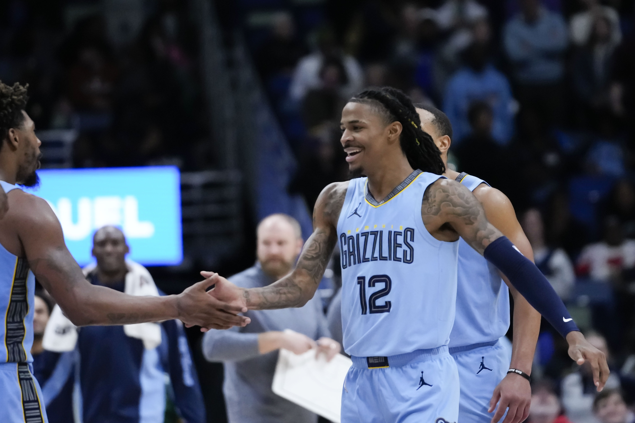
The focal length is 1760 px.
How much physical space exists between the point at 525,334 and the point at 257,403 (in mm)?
3115

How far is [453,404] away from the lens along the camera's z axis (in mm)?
7272

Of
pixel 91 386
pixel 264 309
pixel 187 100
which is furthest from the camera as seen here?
pixel 187 100

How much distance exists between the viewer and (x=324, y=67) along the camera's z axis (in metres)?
23.2

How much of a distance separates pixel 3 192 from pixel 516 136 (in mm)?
16070

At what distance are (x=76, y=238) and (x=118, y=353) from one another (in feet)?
29.7

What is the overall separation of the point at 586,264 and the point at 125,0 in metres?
12.1

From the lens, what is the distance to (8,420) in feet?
21.8

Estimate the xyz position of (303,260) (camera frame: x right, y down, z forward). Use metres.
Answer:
(-0.06, 0.23, 8.20)

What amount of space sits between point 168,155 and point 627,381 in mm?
10380

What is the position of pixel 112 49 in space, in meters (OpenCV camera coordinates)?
(-3.08, -2.44, 26.41)

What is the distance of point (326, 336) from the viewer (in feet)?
38.3

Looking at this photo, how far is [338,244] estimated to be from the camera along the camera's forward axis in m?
8.43

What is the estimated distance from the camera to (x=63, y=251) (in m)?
6.95

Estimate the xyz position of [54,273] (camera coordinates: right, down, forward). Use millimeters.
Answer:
(-1026, 244, 6861)

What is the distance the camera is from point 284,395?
1038cm

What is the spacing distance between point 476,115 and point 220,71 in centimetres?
530

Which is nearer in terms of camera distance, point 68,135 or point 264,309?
point 264,309

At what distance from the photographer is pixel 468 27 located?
2407 cm

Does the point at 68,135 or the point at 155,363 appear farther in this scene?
the point at 68,135

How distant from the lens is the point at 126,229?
2029cm

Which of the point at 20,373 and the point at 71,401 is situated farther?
the point at 71,401

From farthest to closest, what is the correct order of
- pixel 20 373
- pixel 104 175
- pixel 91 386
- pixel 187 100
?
1. pixel 187 100
2. pixel 104 175
3. pixel 91 386
4. pixel 20 373
